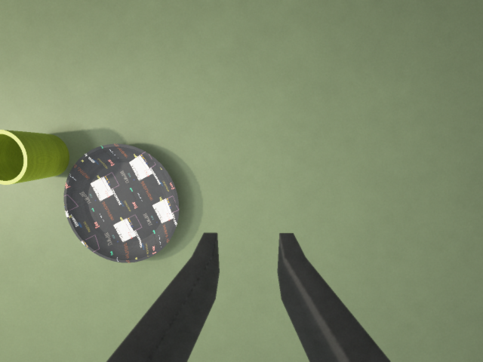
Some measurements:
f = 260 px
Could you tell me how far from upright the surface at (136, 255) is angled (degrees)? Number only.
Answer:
53
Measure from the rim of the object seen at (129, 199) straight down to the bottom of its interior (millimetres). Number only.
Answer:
13
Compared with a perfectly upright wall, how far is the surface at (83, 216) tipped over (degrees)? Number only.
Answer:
61
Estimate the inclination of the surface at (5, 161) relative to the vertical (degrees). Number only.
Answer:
2
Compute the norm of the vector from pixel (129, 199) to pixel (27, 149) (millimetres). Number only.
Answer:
115
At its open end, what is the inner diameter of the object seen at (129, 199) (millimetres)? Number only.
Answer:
141
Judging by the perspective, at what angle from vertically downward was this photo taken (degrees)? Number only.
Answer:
10
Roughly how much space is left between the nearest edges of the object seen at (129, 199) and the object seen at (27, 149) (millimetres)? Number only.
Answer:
16
